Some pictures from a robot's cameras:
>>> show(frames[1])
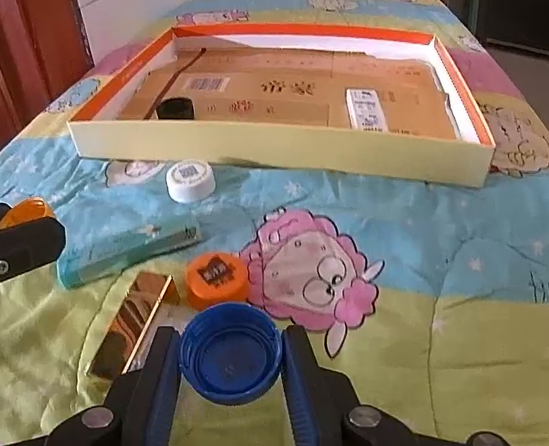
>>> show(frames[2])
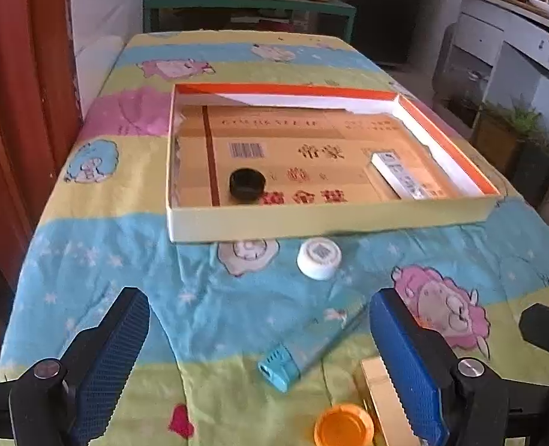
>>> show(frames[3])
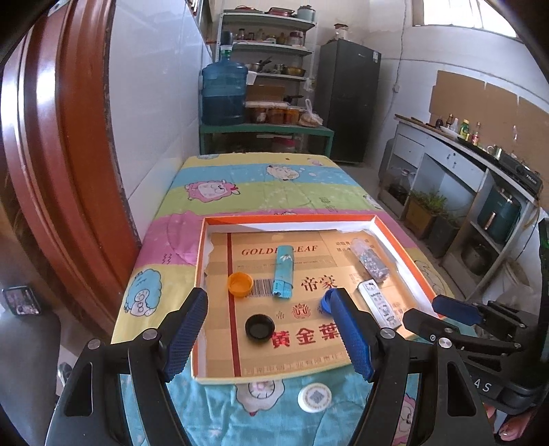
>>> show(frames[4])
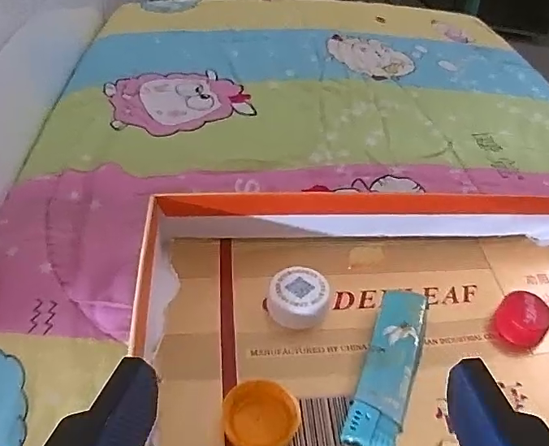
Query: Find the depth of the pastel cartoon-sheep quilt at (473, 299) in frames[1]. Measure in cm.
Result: 19.2 cm.
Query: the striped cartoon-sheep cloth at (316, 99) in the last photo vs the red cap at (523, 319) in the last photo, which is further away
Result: The striped cartoon-sheep cloth.
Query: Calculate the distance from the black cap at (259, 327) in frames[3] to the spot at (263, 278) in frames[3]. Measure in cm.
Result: 7.1 cm.
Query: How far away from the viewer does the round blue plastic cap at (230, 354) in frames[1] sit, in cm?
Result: 11.8 cm.
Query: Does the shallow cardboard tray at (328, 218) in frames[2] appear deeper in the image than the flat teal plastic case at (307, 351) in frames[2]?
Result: Yes.
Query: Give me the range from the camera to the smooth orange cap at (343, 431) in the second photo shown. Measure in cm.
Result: 17.2 cm.
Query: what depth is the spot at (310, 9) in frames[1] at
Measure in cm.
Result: 59.3 cm.
